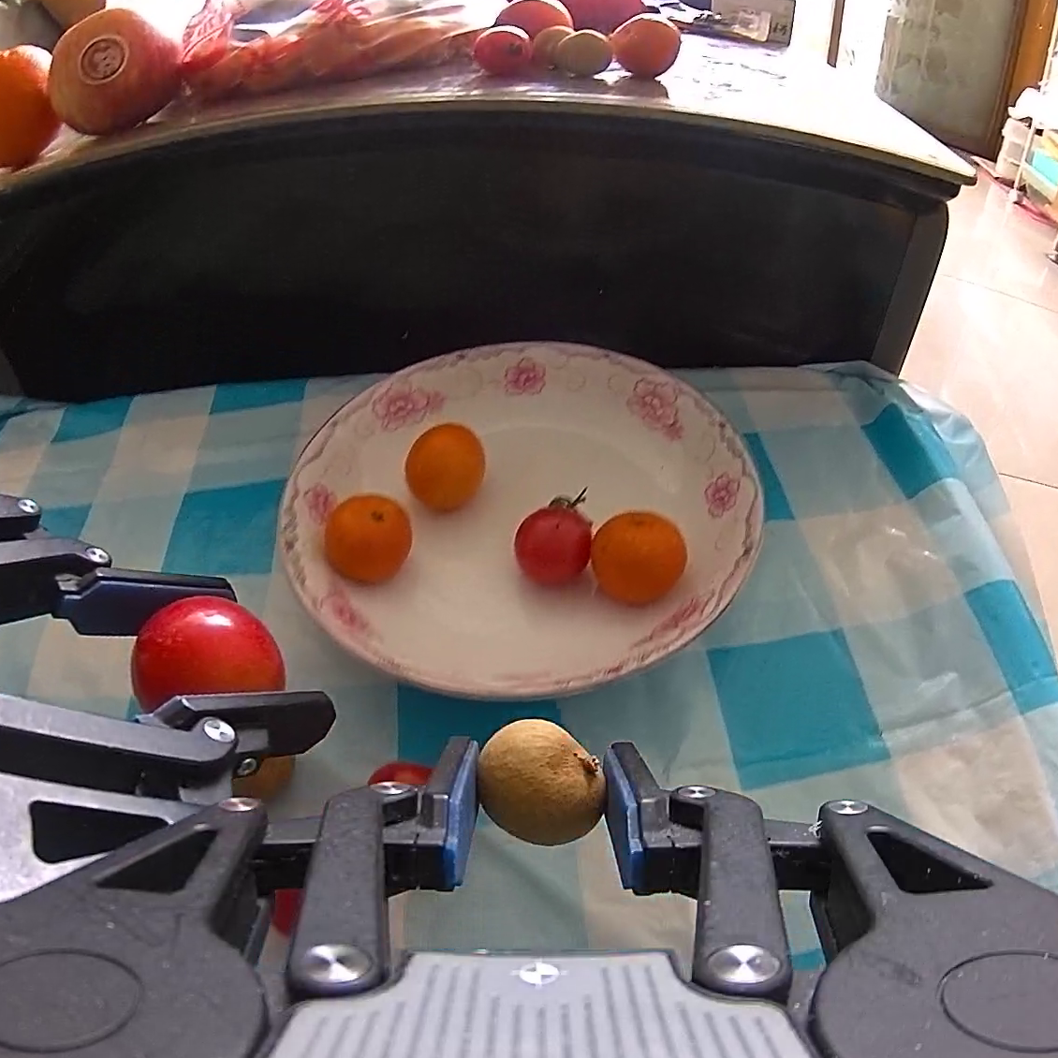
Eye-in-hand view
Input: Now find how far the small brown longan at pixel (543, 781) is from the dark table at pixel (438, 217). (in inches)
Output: The actual distance between the dark table at pixel (438, 217) and the small brown longan at pixel (543, 781) is close to 10.6 inches.
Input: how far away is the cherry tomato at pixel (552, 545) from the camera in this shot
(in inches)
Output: The estimated depth of the cherry tomato at pixel (552, 545) from the camera is 9.7 inches.
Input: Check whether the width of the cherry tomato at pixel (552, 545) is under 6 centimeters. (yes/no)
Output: yes
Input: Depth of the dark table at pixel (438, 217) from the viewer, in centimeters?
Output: The dark table at pixel (438, 217) is at a depth of 29.1 centimeters.
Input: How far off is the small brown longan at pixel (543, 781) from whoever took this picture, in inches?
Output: From where the picture was taken, the small brown longan at pixel (543, 781) is about 5.1 inches away.
